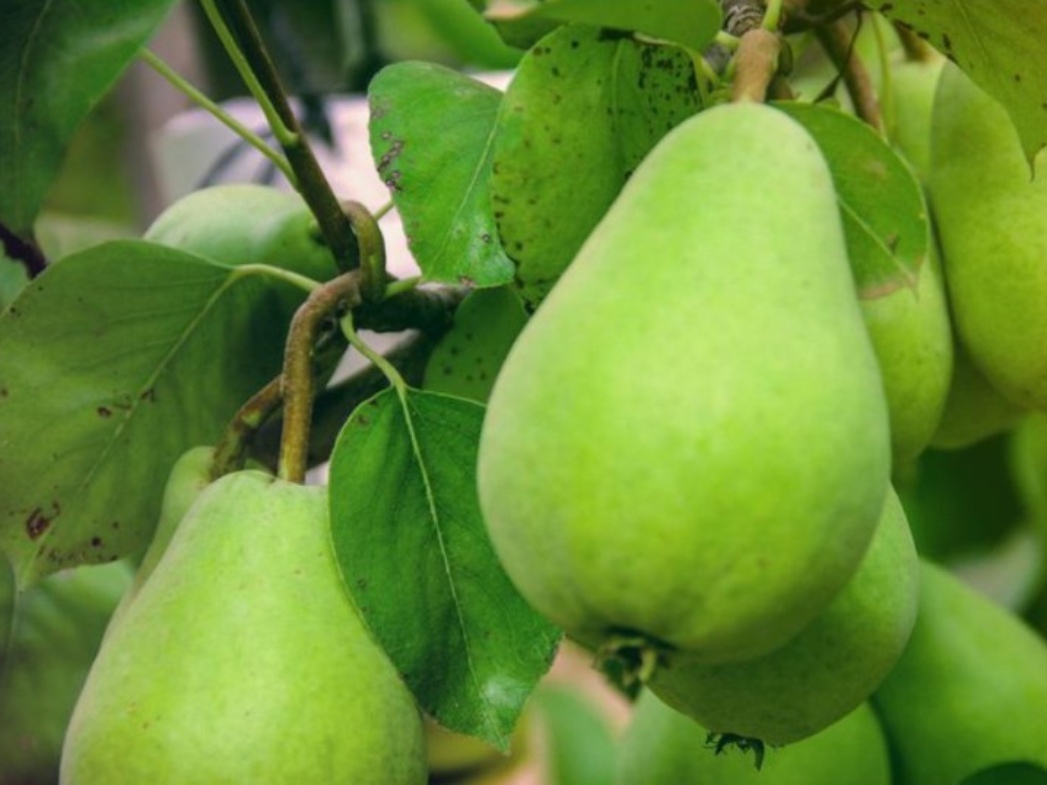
the pear stem located at (307,369) tip-to-tip length: 4 cm
max dimension of the green leaf located at (432,562): 7 cm
approx. length of the green pear located at (694,409): 8 cm
the green pear located at (694,409) real width: 6 cm
